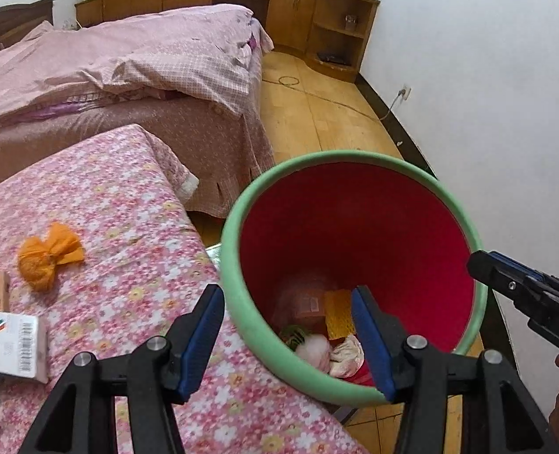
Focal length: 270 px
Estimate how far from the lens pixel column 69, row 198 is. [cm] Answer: About 22.5 cm
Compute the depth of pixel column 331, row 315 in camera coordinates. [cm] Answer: About 37.3 cm
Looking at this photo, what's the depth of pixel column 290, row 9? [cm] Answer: About 202.2 cm
